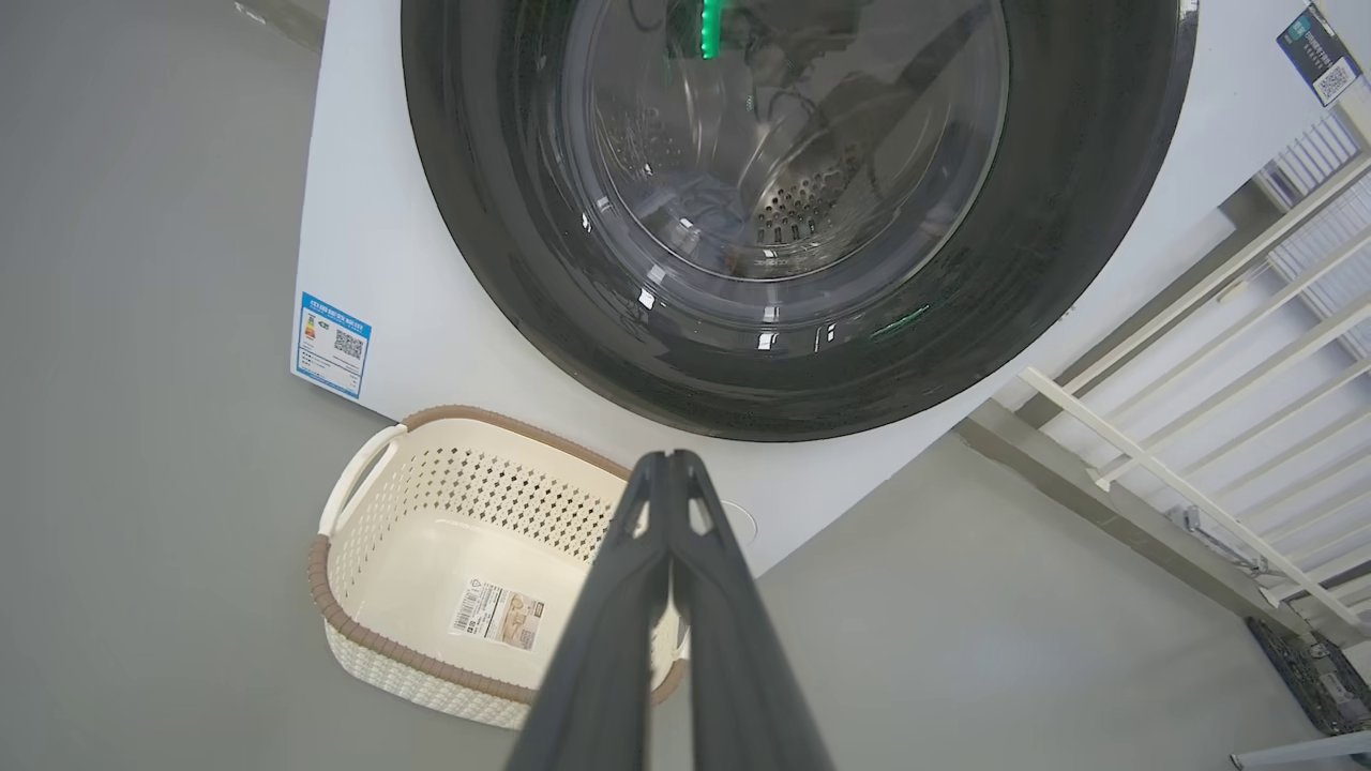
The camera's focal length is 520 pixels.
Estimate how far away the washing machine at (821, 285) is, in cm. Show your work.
Actual size ≈ 65.7 cm
Endpoints: (297, 285), (1121, 285)
Apparent size = 1121 - 297 = 824 px
Distance = focal length * actual size / apparent size = 520 * 65.7 / 824 = 41.5 cm
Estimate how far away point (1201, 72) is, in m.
0.283
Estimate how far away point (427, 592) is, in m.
0.453
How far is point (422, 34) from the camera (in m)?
0.291
